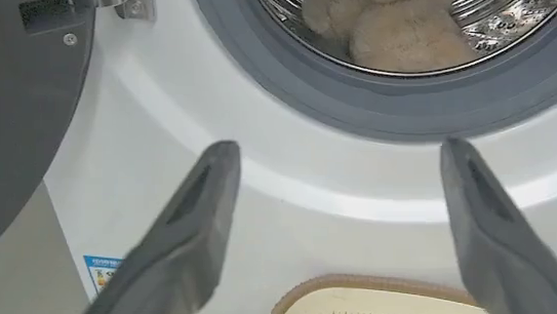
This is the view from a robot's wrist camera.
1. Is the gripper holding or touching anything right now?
No, there is nothing between its two fingers and it doesn't appear to be touching anything.
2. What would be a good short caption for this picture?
Robot gripper facing an open front-loading washer
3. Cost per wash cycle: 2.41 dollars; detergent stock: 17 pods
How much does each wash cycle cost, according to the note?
Each wash cycle costs 2.41 dollars.
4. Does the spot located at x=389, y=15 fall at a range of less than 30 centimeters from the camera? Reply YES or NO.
NO.
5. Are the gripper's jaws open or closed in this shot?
The gripper is open, with its two fingers spread wide apart.
